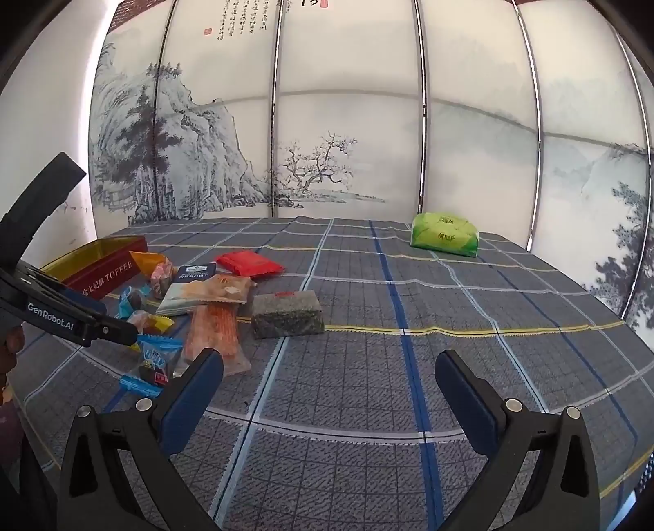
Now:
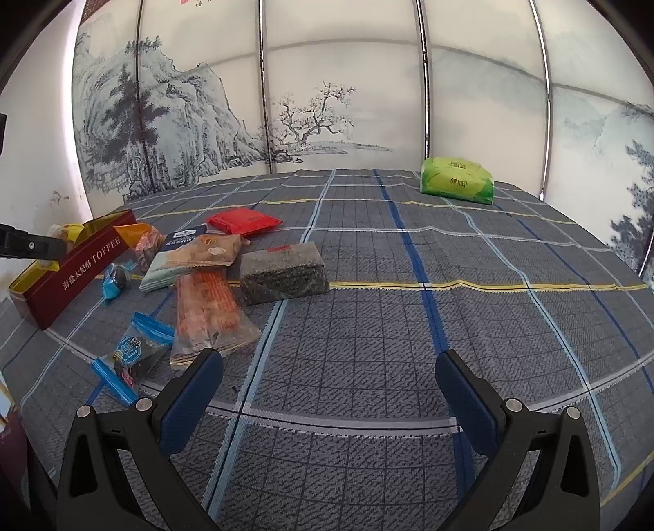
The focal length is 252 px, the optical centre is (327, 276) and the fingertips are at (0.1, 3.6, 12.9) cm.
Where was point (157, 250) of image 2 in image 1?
[171, 281]
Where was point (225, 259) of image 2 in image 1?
[239, 298]
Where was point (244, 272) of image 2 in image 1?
[256, 311]
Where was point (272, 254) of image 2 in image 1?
[279, 298]
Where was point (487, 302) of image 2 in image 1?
[458, 345]
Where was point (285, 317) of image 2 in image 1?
[288, 350]
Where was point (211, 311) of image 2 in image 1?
[215, 340]
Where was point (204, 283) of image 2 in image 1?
[216, 315]
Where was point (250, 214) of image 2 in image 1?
[256, 258]
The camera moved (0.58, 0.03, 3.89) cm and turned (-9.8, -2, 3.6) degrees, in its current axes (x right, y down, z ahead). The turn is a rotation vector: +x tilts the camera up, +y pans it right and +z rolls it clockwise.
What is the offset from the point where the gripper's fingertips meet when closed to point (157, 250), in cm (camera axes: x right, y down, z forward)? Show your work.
Match in image 1: (171, 281)
Lens distortion: too large to triangulate
Estimated depth ≈ 22.9 cm
Right of the camera ≈ -18.6 cm
Down from the camera ≈ -2.9 cm
Offset = (right, down, depth) − fingertips = (-18.6, -2.9, 22.9) − (0.1, 3.6, 12.9) = (-18.7, -6.5, 10.0) cm
Between the fingers? no
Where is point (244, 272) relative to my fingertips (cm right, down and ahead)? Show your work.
Match in image 1: (256, 311)
Lens distortion: small
With the camera's turn undone = (256, 311) rotated by (9.8, 2, -3.6) degrees = (267, 272)
Disparity in x = 267 − 244 = 23 px
Pixels from centre = 267 − 327 = -60 px
Depth = (focal length × move right − pixels from centre × move ahead) ÷ disparity = (252 × 0.58 − (-60) × 3.89) ÷ 23 = (146.16 − (-233.4)) ÷ 23 = 379.56 ÷ 23 = 16.5 cm
Right of the camera ≈ -5.7 cm
Down from the camera ≈ -0.3 cm
Offset = (right, down, depth) − fingertips = (-5.7, -0.3, 16.5) − (0.1, 3.6, 12.9) = (-5.8, -3.9, 3.6) cm
Between the fingers? no
